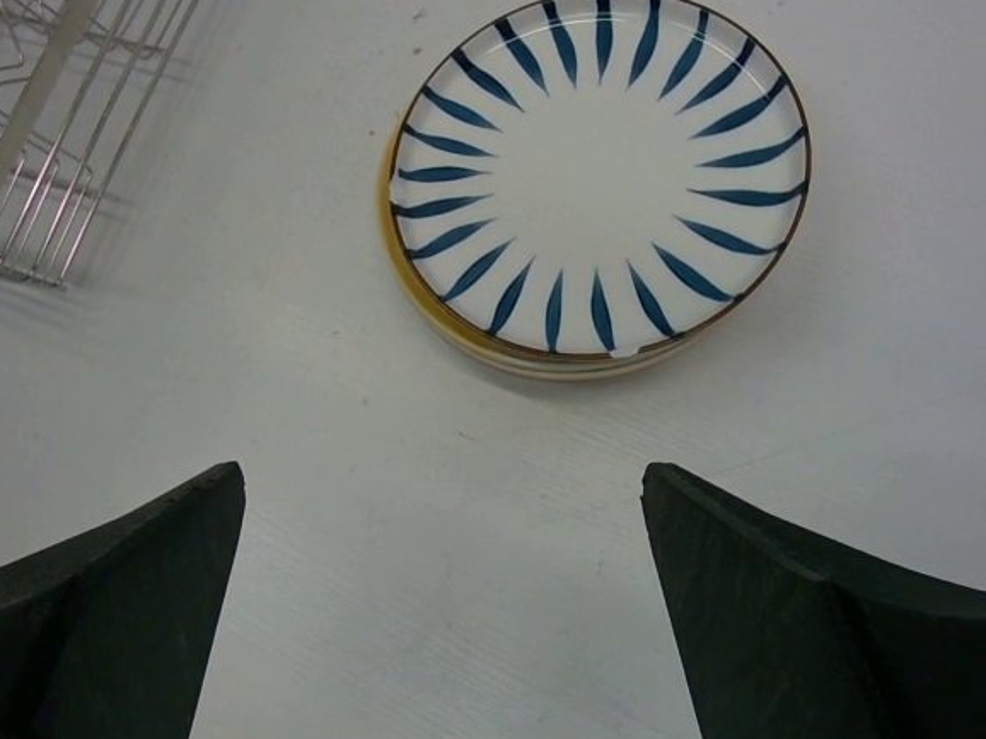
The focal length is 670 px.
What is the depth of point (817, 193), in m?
0.363
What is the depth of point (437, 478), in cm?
36.9
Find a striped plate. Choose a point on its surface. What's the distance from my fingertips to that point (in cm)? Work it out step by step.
Where the fingertips would meet: at (439, 482), depth ≈ 14.9 cm
Striped plate: at (597, 171), depth ≈ 34.2 cm
Forward = object depth - fingertip depth = 34.2 - 14.9 = 19.3 cm
Right of the fingertips ≈ 7.8 cm
Down from the fingertips ≈ -12.8 cm
Straight-line distance = √(forward² + right² + down²) = √(19.3² + 7.8² + (-12.8)²) = 24.4 cm
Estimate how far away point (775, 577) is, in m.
0.089
